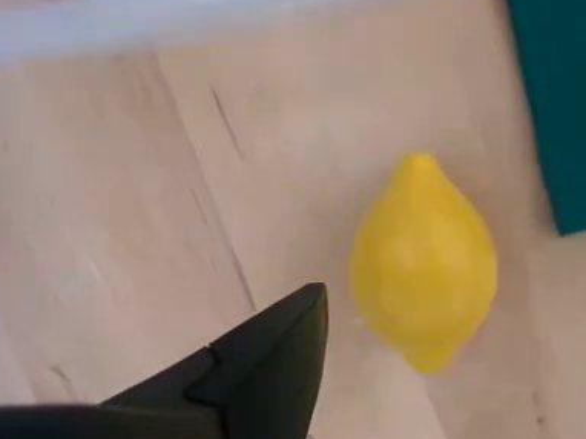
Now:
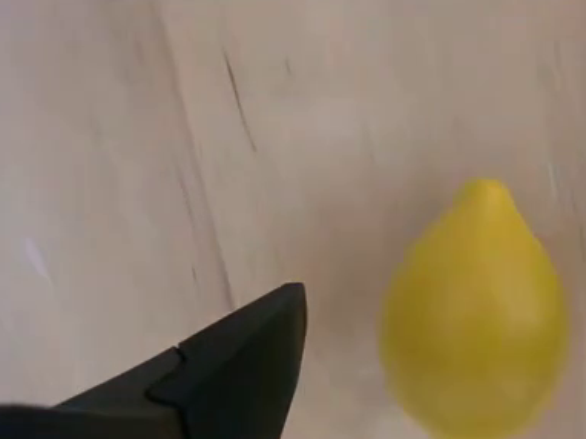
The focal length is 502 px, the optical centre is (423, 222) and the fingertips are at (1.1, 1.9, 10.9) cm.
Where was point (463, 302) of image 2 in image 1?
[407, 251]
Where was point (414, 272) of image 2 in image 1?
[370, 232]
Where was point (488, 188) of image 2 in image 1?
[417, 158]
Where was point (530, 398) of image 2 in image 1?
[470, 315]
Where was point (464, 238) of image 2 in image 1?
[401, 200]
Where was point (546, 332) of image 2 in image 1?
[479, 265]
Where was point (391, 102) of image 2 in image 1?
[344, 105]
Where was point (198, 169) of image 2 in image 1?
[203, 179]
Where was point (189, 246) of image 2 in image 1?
[205, 241]
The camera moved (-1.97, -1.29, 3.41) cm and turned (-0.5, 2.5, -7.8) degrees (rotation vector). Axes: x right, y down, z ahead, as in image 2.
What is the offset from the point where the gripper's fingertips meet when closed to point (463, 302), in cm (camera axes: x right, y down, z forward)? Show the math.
Match in image 1: (407, 251)
Lens distortion: small
Without the rotation = (407, 251) rotated by (0.5, -2.5, 7.8) degrees = (382, 243)
Parallax in x = 382 - 463 = -81 px
Pixels from centre = 382 - 423 = -41 px
Depth = (focal length × move right - pixels from centre × move ahead) / parallax = (502 × (-1.97) - (-41) × 3.41) / (-81) = (-988.94 - (-139.81)) / (-81) = -849.13 / (-81) = 10.5 cm
Right of the camera = (x - centre x) × depth / focal length = (463 - 423) × 10.5 / 502 = 0.8 cm
Down from the camera = (y - centre y) × depth / focal length = (302 - 222) × 10.5 / 502 = 1.7 cm
From the fingertips = (right, down, depth) - fingertips = (0.8, 1.7, 10.5) - (1.1, 1.9, 10.9) = (-0.3, -0.2, -0.4) cm
Would closing now pinch that exact spot? yes
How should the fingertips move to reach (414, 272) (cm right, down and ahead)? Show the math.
Match in image 1: (370, 232)
Lens distortion: small
Without the rotation = (370, 232) rotated by (0.5, -2.5, 7.8) degrees = (347, 219)
Parallax in x = 347 - 414 = -67 px
Pixels from centre = 347 - 423 = -76 px
Depth = (focal length × move right - pixels from centre × move ahead) / parallax = (502 × (-1.97) - (-76) × 3.41) / (-67) = (-988.94 - (-259.16)) / (-67) = -729.78 / (-67) = 10.9 cm
Right of the camera = (x - centre x) × depth / focal length = (414 - 423) × 10.9 / 502 = -0.2 cm
Down from the camera = (y - centre y) × depth / focal length = (272 - 222) × 10.9 / 502 = 1.1 cm
From the fingertips = (right, down, depth) - fingertips = (-0.2, 1.1, 10.9) - (1.1, 1.9, 10.9) = (-1.3, -0.8, 0.0) cm
Would closing now pinch that exact spot? yes
